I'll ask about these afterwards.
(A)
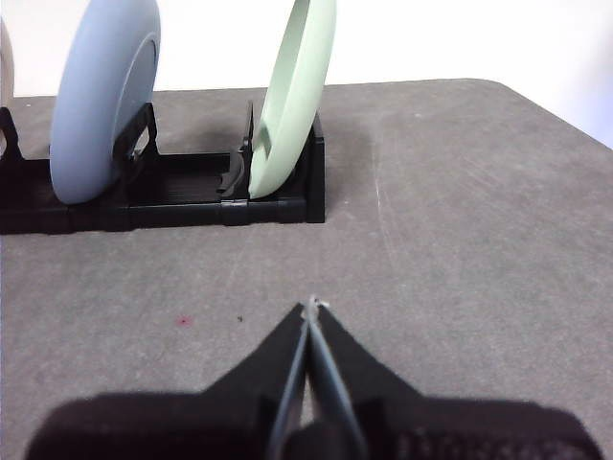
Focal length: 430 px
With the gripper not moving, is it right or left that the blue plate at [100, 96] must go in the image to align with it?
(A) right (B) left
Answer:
A
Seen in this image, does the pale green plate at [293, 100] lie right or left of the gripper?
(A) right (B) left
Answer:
B
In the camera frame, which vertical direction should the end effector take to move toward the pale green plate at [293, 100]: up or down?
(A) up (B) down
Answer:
A
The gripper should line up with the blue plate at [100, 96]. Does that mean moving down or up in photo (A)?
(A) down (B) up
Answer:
B
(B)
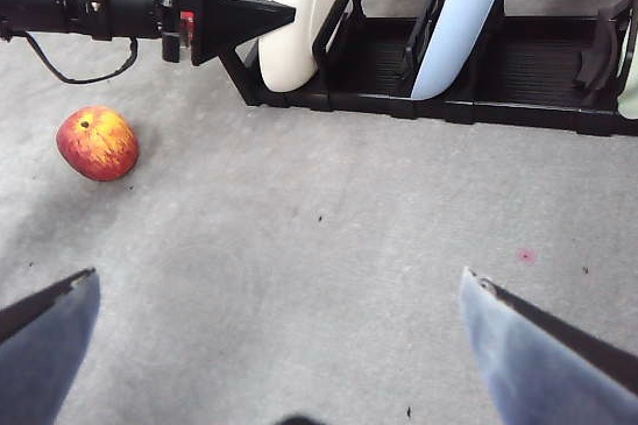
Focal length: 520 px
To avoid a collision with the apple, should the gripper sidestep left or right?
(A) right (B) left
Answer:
A
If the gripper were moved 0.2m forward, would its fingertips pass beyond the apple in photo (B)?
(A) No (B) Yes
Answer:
A
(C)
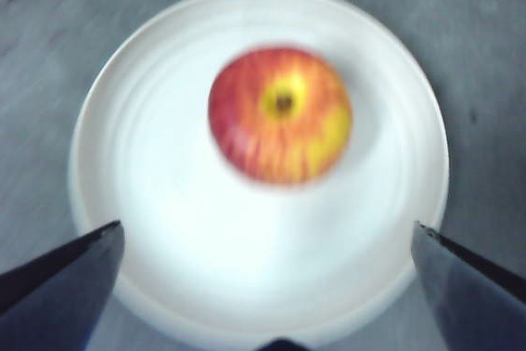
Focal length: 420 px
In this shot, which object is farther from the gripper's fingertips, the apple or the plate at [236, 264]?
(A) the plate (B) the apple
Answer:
A
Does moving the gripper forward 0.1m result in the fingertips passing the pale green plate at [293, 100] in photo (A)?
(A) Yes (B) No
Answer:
B
